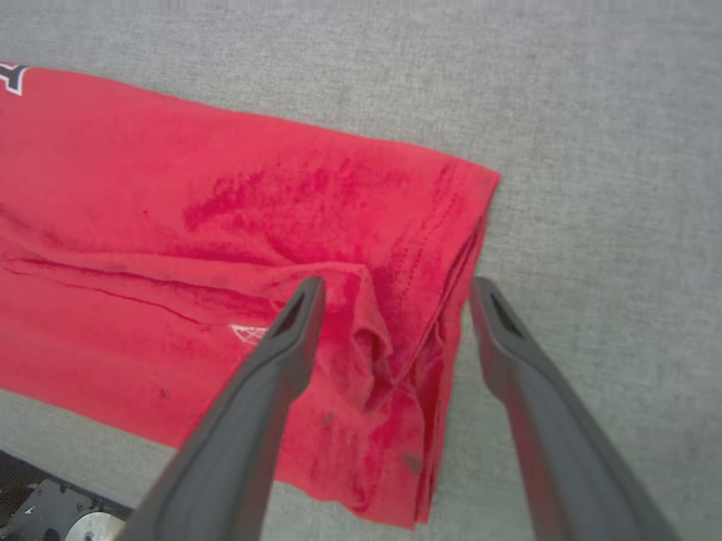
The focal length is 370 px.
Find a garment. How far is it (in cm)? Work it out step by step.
Position in the image: (141, 209)
Edge pixels: (138, 433), (208, 106)
Apparent span = √((208 − 138)² + (433 − 106)²) = 334 px
True span ≈ 14.3 cm
Depth = focal length × true span / apparent span = 370 × 14.3 / 334 = 15.8 cm
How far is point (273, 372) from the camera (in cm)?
7.5
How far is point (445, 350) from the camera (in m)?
0.14
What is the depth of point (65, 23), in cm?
18.9
